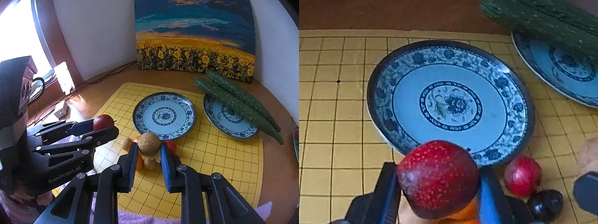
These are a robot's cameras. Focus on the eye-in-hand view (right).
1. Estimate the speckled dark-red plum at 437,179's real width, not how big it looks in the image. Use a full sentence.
The estimated width of the speckled dark-red plum at 437,179 is 0.029 m.
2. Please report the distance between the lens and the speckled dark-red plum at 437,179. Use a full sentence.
From where the picture was taken, the speckled dark-red plum at 437,179 is about 0.101 m away.
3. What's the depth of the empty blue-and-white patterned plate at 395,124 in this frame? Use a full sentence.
Seen from the camera, the empty blue-and-white patterned plate at 395,124 lies at a depth of 0.236 m.
